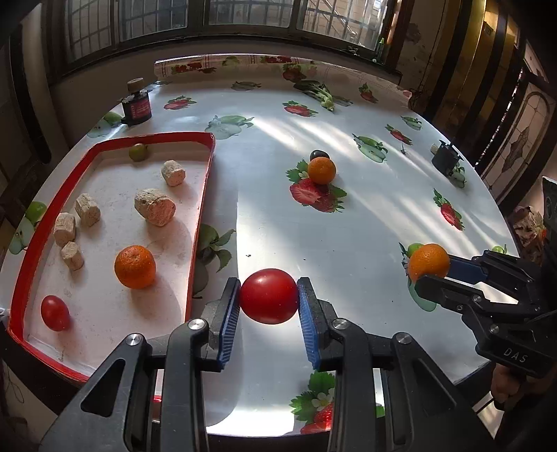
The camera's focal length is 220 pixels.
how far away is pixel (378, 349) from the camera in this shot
The depth is 2.6 inches.
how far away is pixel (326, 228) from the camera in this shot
The depth is 9.1 inches.
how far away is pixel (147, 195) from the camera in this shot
The depth is 6.8 inches.
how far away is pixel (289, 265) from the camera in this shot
The depth is 7.8 inches.
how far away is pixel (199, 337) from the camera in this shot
The depth is 2.8 inches.
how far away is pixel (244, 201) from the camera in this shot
The depth is 9.3 inches.
